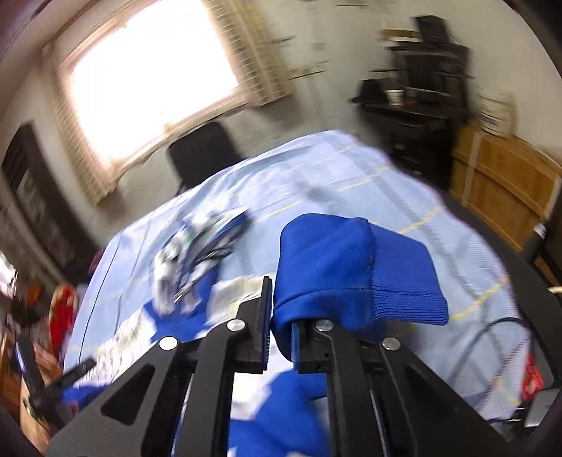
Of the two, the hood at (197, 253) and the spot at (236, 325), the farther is the hood at (197, 253).
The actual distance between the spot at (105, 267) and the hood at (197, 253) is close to 18.7 inches.
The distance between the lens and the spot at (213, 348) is 2.5 inches.
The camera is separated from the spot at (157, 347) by 2.4 inches.
